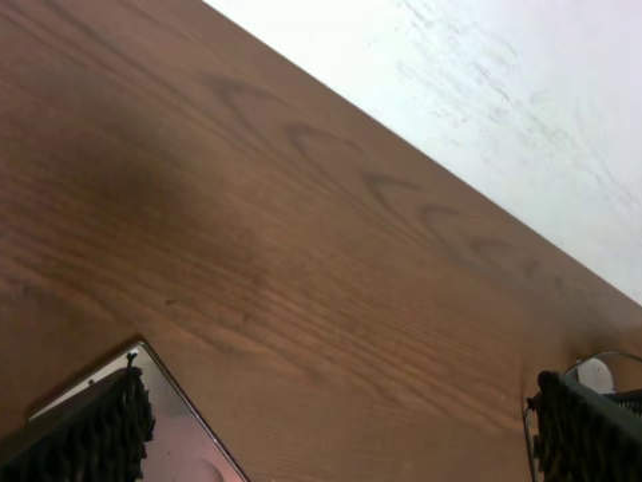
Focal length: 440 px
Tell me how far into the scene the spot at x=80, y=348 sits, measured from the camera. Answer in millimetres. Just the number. 297
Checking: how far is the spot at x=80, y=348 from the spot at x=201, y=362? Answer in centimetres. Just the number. 8.1
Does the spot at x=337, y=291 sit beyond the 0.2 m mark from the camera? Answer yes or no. Yes.
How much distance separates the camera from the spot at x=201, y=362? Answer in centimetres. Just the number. 33.7
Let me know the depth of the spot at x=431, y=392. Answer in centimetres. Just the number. 46.0
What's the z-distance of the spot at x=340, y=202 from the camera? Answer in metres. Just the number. 0.484
